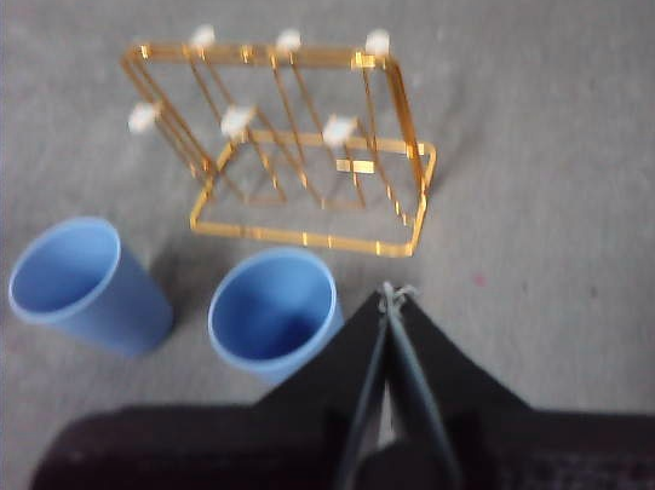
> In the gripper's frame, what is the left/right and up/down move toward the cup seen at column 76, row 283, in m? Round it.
Move the gripper 0.25 m to the left and 0.15 m down.
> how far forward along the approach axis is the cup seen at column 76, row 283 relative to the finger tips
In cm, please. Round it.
About 26 cm.
